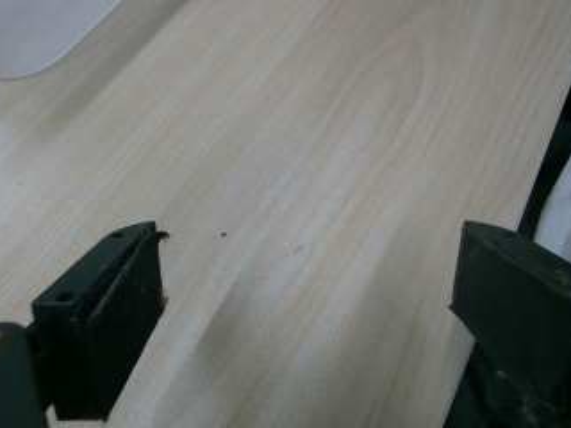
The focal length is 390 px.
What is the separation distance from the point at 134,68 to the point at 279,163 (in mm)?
90

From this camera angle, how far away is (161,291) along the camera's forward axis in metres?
0.096

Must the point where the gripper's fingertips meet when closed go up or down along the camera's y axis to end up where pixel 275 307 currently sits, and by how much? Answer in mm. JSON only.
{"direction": "down", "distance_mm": 23}

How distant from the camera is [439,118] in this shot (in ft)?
0.493

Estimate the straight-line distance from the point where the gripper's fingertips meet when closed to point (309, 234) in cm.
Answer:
2.1

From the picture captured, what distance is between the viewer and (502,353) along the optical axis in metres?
0.077

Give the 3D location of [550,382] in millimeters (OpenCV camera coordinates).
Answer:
(45, 28, 66)

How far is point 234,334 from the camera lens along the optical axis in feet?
0.403

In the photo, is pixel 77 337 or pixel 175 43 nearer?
pixel 77 337

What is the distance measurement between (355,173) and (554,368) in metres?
0.090

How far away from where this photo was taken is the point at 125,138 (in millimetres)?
162

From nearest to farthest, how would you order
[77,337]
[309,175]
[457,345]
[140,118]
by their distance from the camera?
[77,337] < [457,345] < [309,175] < [140,118]

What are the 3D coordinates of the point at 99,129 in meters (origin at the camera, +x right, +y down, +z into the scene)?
(-0.081, -0.037, 0.166)

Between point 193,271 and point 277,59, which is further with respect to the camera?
point 277,59

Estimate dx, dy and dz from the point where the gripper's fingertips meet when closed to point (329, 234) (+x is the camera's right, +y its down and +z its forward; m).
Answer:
(0.008, 0.000, 0.021)

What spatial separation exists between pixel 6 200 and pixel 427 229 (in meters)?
0.164

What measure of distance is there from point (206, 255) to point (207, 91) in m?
0.076

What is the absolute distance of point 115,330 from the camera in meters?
0.071

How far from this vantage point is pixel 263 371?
117 mm

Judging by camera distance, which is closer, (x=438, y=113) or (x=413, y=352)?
(x=413, y=352)

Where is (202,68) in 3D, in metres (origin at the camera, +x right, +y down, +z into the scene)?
(-0.038, -0.066, 0.175)

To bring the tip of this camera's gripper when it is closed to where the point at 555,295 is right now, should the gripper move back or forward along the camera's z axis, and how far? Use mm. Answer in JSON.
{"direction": "back", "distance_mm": 49}

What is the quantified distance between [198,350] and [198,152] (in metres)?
0.076

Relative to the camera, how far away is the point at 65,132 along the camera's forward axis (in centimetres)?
16.7

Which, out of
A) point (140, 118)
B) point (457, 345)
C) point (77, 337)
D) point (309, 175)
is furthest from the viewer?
point (140, 118)

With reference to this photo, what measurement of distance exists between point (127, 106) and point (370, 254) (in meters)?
0.123

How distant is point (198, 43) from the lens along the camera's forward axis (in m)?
0.183
